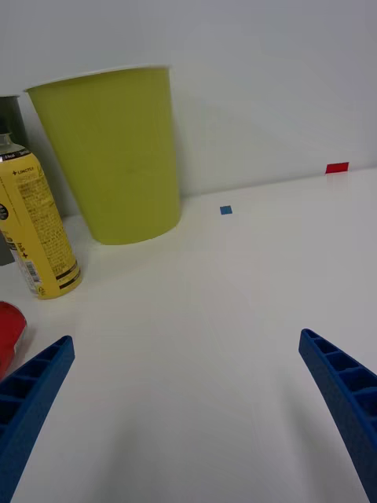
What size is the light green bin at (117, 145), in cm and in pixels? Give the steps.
True size ≈ 22.4 cm
Opposite edges: (96, 74), (128, 242)
Apparent size = √((128 − 96)² + (242 − 74)²) = 171 px
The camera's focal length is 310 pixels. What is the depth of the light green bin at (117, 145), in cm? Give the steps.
Depth = focal length × true size / apparent size = 310 × 22.4 / 171 = 40.6 cm
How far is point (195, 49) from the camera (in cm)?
50.3
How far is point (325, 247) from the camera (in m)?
0.377
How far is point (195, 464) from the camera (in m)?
0.186
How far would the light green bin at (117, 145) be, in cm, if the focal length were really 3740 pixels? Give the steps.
Depth = focal length × true size / apparent size = 3740 × 22.4 / 171 = 489.9 cm
